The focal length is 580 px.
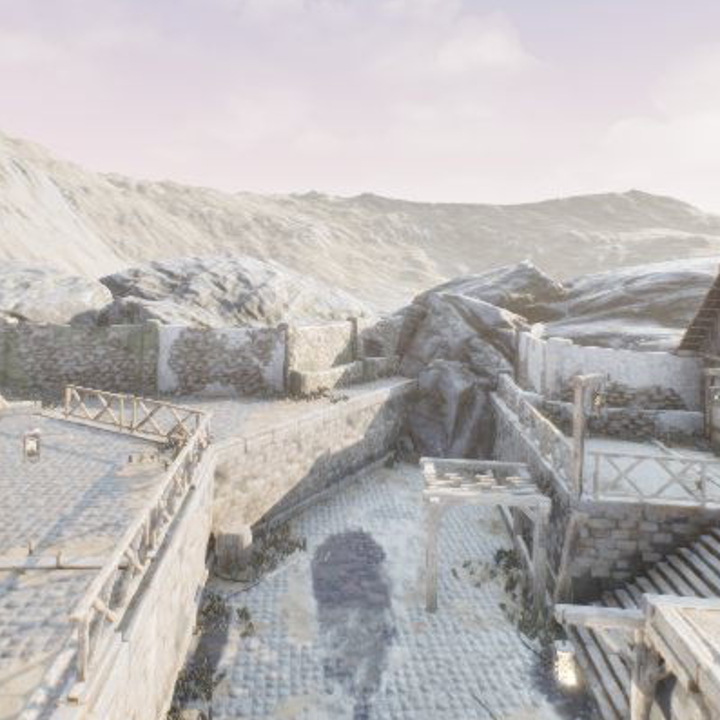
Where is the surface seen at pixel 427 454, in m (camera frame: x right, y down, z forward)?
(3.18, 4.30, 28.91)

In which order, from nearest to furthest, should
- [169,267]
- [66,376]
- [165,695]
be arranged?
[165,695], [66,376], [169,267]

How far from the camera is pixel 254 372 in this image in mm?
26218

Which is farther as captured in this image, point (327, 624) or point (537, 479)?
point (537, 479)

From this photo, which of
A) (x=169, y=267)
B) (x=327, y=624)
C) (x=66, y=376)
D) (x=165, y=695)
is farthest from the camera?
(x=169, y=267)

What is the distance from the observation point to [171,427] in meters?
19.3

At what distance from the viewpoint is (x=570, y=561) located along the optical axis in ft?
50.9

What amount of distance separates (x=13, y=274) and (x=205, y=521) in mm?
20617

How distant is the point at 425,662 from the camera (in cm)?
1431

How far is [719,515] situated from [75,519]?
1495 cm

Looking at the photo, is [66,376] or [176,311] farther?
[176,311]

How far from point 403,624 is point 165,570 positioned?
6.91 metres

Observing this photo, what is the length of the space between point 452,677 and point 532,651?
225cm

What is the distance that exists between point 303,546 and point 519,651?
23.7ft

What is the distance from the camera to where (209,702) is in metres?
12.8

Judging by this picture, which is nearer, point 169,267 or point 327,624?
point 327,624

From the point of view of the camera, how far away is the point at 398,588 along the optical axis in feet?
57.0

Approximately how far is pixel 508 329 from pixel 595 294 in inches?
320

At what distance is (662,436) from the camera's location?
21.2 m

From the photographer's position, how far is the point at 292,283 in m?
39.0

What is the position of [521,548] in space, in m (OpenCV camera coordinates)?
(4.65, 5.30, 17.96)

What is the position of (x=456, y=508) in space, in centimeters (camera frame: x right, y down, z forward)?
(362, 544, 2321)

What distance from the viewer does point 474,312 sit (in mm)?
32176
